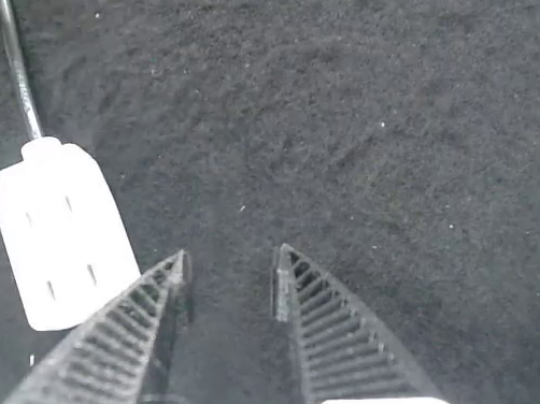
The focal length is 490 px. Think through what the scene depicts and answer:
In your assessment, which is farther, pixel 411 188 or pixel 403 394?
pixel 411 188

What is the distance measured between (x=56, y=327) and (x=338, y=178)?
0.093 m

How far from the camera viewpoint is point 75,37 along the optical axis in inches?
6.48

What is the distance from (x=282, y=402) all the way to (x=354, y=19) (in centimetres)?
12.4

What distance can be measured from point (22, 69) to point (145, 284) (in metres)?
0.097

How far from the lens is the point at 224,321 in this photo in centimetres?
14.7

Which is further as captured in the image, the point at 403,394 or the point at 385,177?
the point at 385,177

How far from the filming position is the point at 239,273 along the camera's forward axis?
150mm

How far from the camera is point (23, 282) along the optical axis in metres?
0.131

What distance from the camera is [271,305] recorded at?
0.148 meters

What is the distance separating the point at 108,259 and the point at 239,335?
0.149 feet

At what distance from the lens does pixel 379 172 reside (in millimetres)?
156

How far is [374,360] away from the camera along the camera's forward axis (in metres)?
0.099

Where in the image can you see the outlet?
(61, 236)

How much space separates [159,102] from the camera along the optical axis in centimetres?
16.1

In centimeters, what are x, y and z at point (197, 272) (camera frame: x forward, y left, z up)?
(15.0, 2.3, -2.2)

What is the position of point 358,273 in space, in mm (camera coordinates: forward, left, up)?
(150, -27, -22)

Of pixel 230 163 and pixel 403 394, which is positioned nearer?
pixel 403 394
